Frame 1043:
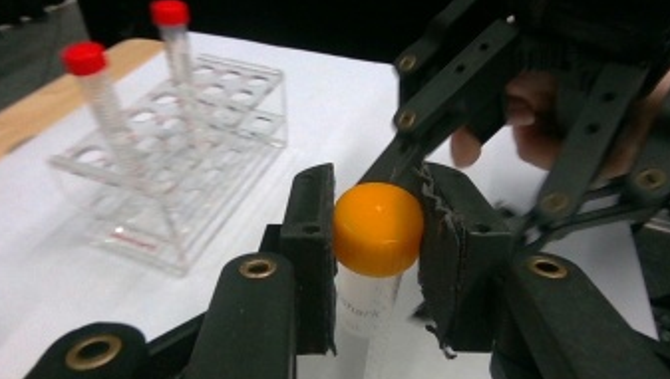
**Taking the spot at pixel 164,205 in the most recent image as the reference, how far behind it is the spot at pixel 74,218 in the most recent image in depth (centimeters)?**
7.7 cm

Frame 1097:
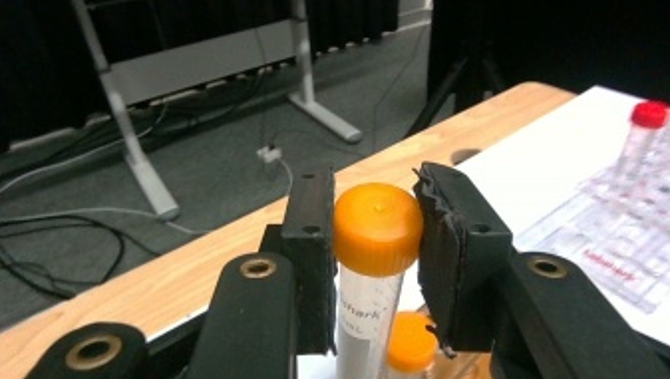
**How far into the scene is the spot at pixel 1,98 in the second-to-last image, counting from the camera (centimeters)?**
160.5 cm

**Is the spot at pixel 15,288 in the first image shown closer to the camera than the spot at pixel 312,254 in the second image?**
no

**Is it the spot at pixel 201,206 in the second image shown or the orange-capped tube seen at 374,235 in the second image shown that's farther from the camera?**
the spot at pixel 201,206 in the second image shown

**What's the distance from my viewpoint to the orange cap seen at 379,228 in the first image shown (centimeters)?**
8.9 cm

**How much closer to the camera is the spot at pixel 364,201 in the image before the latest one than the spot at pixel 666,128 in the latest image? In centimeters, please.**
25.3 cm

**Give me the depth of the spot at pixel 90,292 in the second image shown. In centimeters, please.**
37.4 cm

